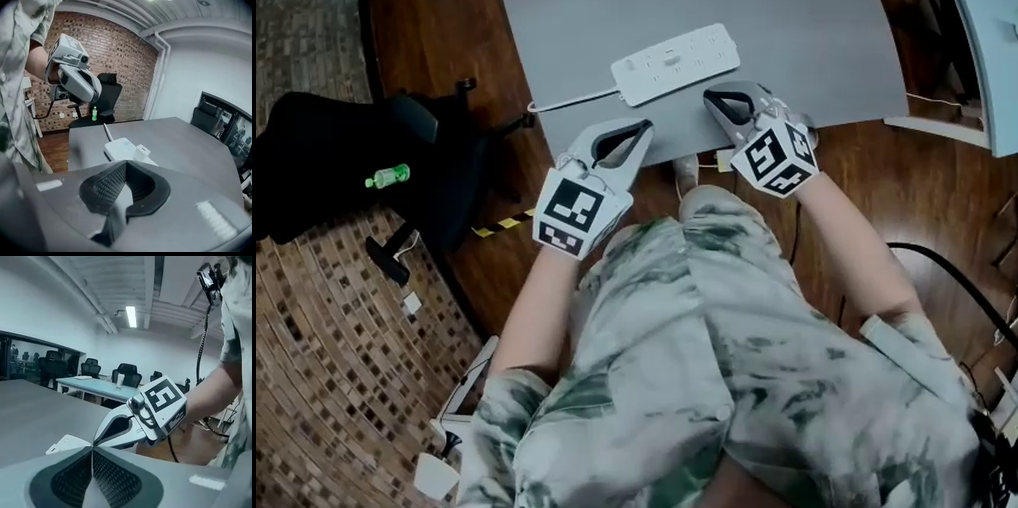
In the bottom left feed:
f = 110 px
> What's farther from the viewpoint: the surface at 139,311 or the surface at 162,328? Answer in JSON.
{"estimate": "surface at 162,328"}
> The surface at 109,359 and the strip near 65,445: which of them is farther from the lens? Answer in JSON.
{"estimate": "surface at 109,359"}
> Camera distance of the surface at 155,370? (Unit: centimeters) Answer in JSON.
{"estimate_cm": 380}
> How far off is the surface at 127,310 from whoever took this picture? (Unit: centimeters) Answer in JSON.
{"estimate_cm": 216}
